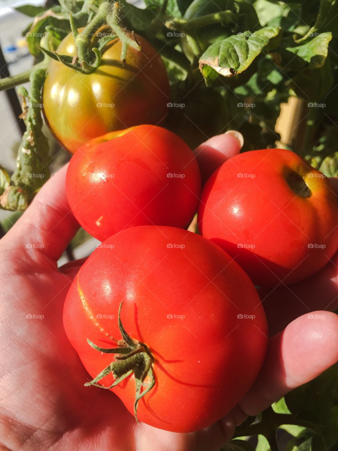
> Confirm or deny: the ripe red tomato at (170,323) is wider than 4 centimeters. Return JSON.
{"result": true}
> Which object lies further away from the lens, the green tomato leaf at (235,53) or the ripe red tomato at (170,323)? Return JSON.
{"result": "green tomato leaf"}
